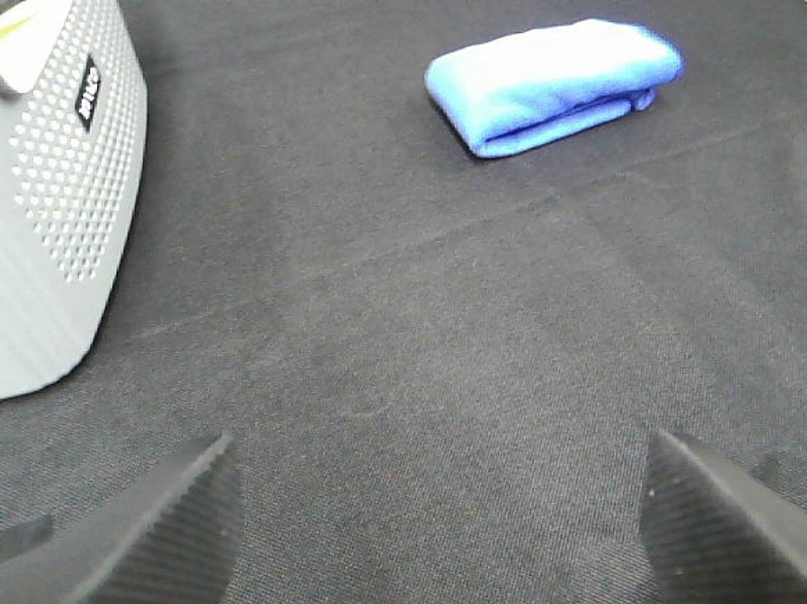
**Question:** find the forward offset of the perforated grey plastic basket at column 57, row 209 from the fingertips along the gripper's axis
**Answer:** approximately 28.1cm

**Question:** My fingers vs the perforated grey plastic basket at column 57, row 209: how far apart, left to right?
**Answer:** left 21.1cm

